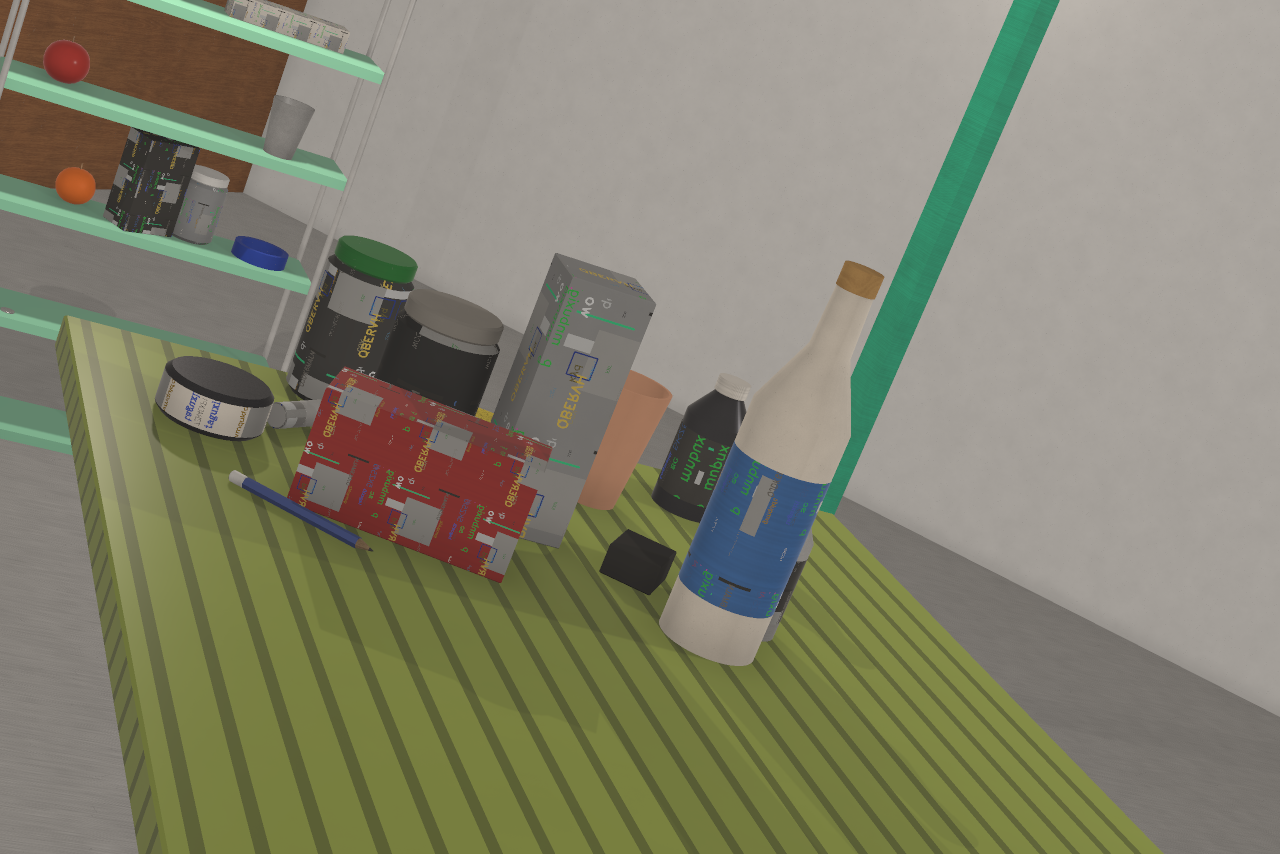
the box at <419, 473> vs the bottle at <701, 449> nearer	The box.
sensor-to-jar at <351, 313> distance	1.6 metres.
farther item, the can at <214, 398> vs point <866, 100>	Point <866, 100>.
the can at <214, 398> distance from the bottle at <701, 449>	0.4 metres.
point <1178, 605> observed depth	4.6 metres.
point <677, 421> depth (from camera)	5.0 metres.
nearer of point <1215, 357> and point <756, 513>	Point <756, 513>.
